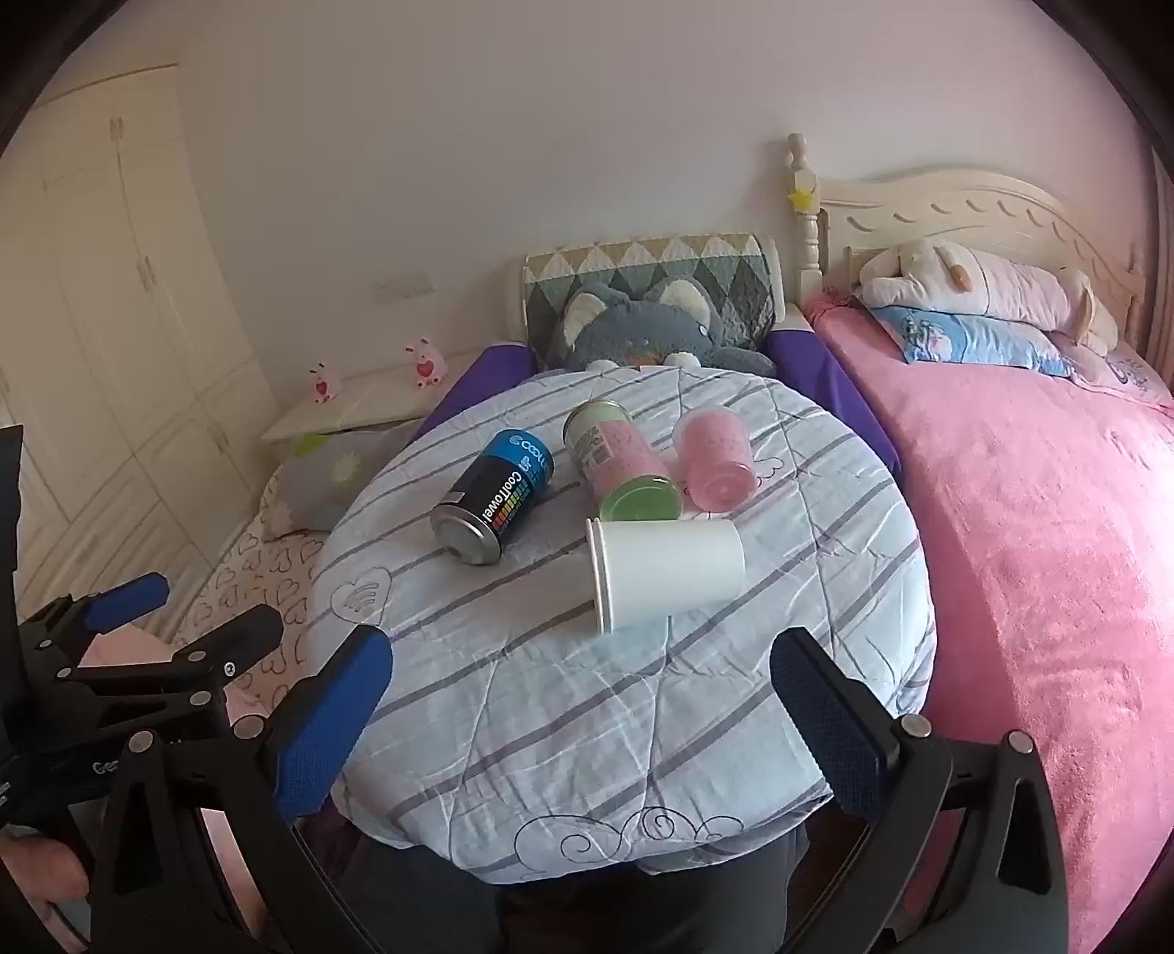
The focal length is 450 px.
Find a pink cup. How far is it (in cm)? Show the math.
Pixel: (711, 442)
Edges: (702, 408), (730, 509)
Size in the image = √((730 - 702)² + (509 - 408)²) = 105 px
Real size ≈ 8.6 cm
Distance = focal length · real size / size in the image = 450 · 8.6 / 105 = 36.9 cm
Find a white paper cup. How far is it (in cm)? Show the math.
Pixel: (654, 568)
Edges: (662, 521), (673, 612)
Size in the image = √((673 - 662)² + (612 - 521)²) = 92 px
Real size ≈ 5.6 cm
Distance = focal length · real size / size in the image = 450 · 5.6 / 92 = 27.4 cm
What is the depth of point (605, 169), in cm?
103.5
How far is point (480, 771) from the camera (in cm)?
22.6
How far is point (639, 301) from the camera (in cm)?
100.5
